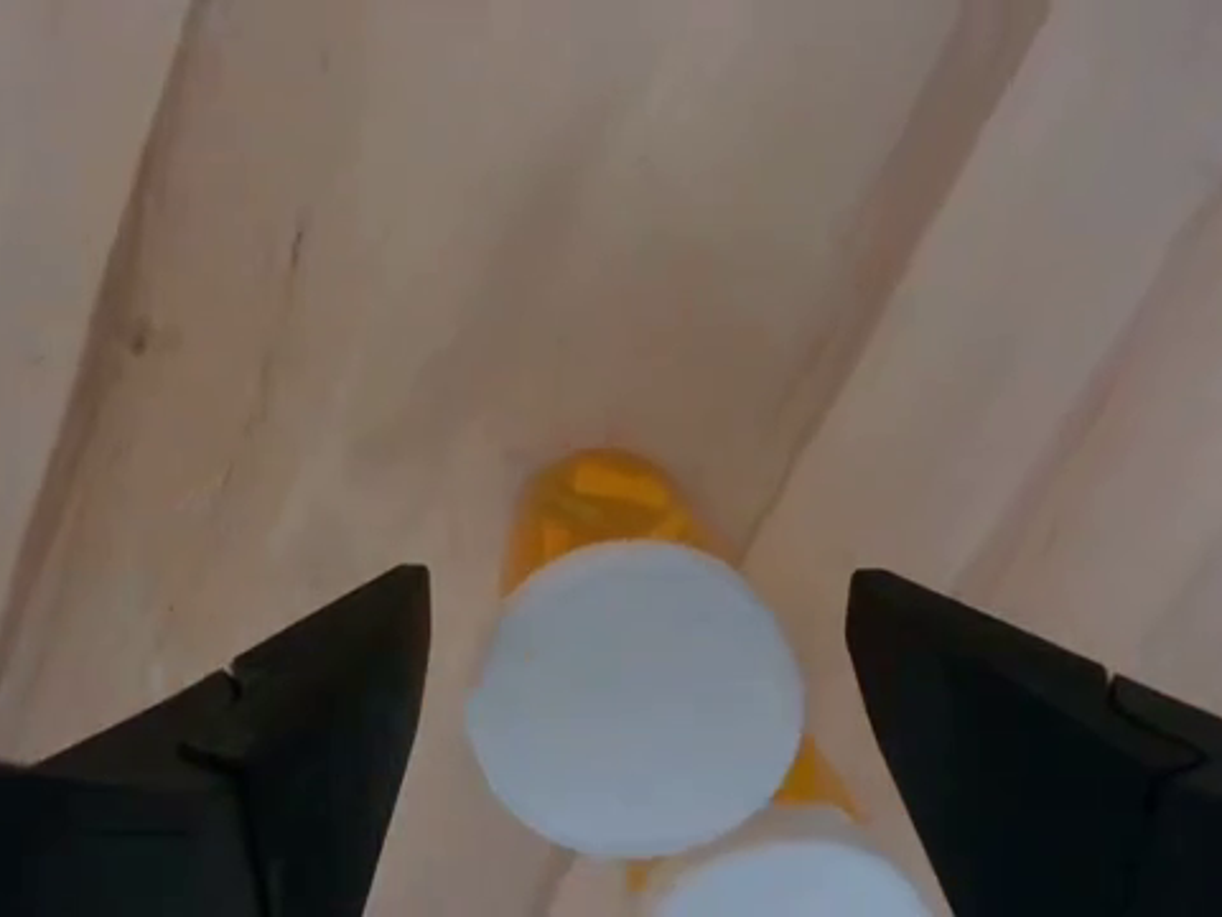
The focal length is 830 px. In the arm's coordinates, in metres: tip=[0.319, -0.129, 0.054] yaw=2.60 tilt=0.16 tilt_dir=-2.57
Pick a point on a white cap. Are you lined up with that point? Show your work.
White cap: at (635, 704)
Spot straight below the gripper: (647, 599)
Offset right in the image ≈ -0.002 m
Offset up in the image ≈ -0.015 m
Image right, in the arm's axes = (cos(yaw), sin(yaw)) = (cos(2.60), sin(2.60)) = (-0.857, 0.516)
Image up, in the arm's axes = (-sin(yaw), cos(yaw)) = (-0.516, -0.857)
Move = offset right × image right + offset up × image up = -0.002 × (-0.857, 0.516) + (-0.015) × (-0.516, -0.857) = (0.009, 0.012) m
New position = tip + move = (0.319, -0.129) + (0.009, 0.012) = (0.328, -0.117) m
Distance to move = √(0.009² + 0.012²) = 0.015 m
Lined up (within 0.02 m)? 0.015 < 0.02, so yes
